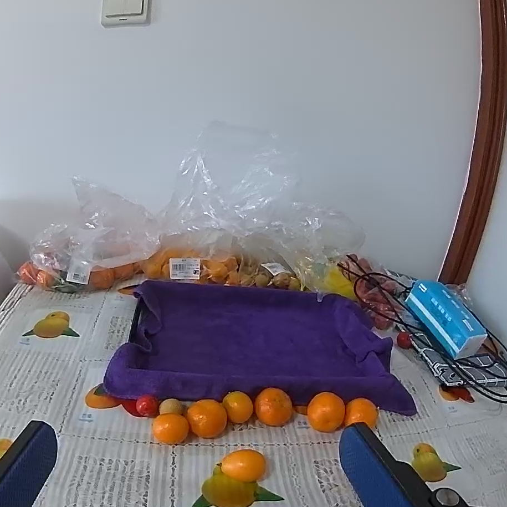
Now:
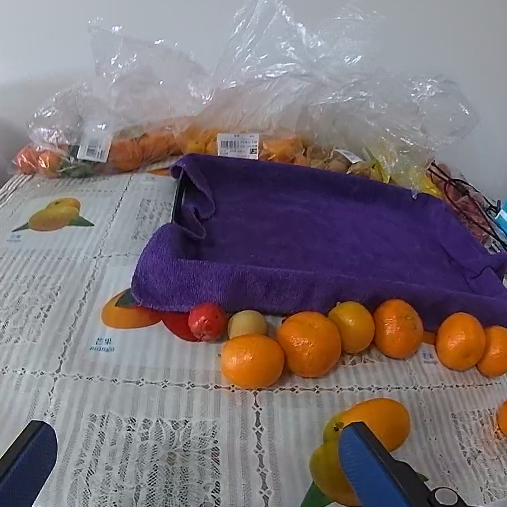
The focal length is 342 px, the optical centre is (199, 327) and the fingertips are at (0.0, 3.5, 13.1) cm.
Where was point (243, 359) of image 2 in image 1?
[164, 427]
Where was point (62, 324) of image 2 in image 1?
[61, 404]
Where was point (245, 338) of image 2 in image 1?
[166, 415]
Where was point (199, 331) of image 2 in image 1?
[142, 410]
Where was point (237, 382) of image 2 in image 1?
[162, 440]
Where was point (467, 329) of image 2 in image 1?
[325, 403]
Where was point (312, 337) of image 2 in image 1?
[205, 414]
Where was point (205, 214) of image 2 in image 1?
[154, 331]
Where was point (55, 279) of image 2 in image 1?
[55, 374]
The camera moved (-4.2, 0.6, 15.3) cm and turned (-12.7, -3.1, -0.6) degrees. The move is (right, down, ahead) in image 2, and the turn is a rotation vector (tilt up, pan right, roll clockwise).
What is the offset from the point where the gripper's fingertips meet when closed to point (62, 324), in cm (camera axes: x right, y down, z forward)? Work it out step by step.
Same point in image 1: (61, 404)
Lens distortion: too large to triangulate
Depth by eye: about 22.4 cm
Right of the camera: about -9.5 cm
Down from the camera: about -0.2 cm
From the fingertips = (right, down, depth) - fingertips = (-9.5, -0.2, 22.4) - (0.0, 3.5, 13.1) = (-9.5, -3.7, 9.3) cm
Would closing now pinch that exact spot? no
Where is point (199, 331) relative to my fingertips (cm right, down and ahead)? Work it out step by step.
Same point in image 1: (142, 410)
Lens distortion: too large to triangulate
Depth by eye: about 21.2 cm
Right of the camera = (x - centre x) * depth / focal length = (199 - 199) * 21.2 / 342 = 0.0 cm
Down from the camera = (y - centre y) * depth / focal length = (331 - 327) * 21.2 / 342 = 0.2 cm
From the fingertips = (right, down, depth) - fingertips = (0.0, 0.2, 21.2) - (0.0, 3.5, 13.1) = (0.0, -3.3, 8.1) cm
Would closing now pinch that exact spot? no
